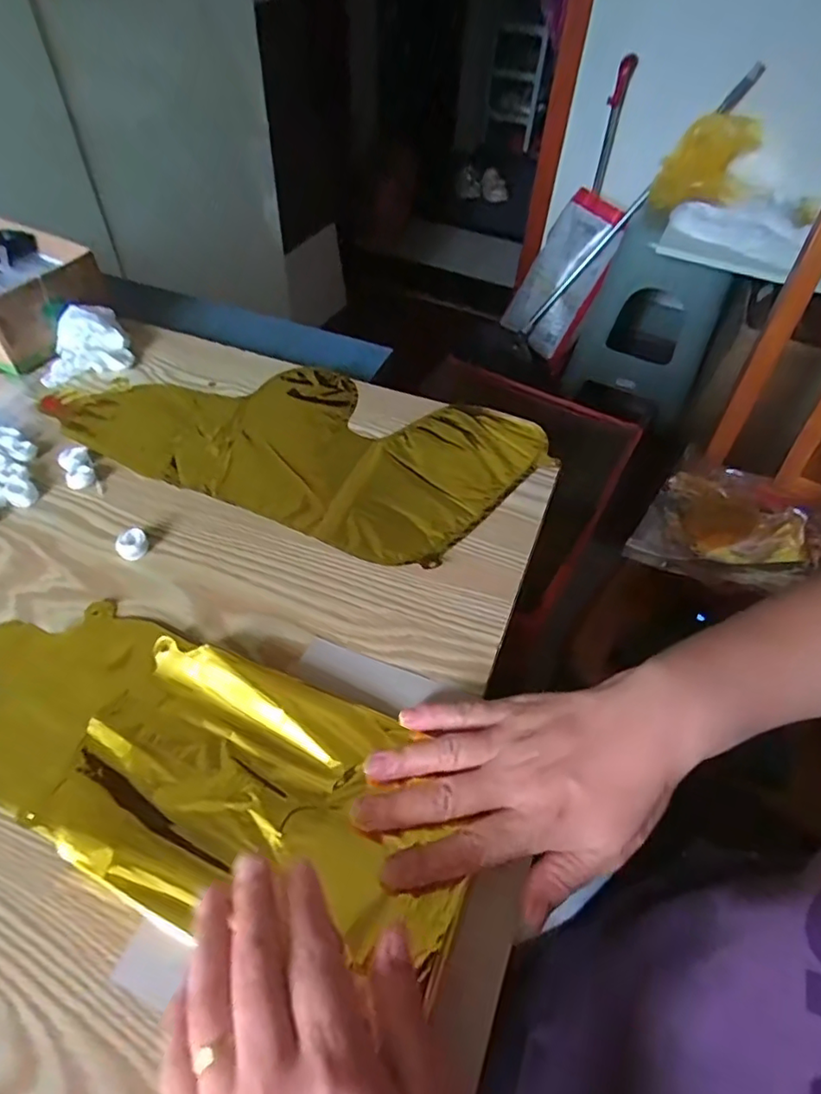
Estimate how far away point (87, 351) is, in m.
0.524
